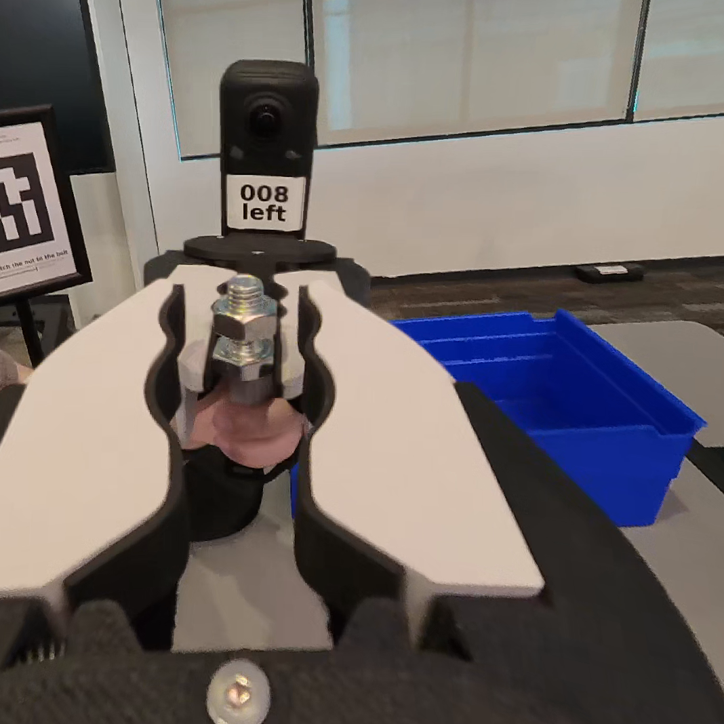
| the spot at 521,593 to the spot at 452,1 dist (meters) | 3.08 |
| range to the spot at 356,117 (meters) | 2.75 |
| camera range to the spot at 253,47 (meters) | 2.53 |
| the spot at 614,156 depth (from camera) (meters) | 2.96 |
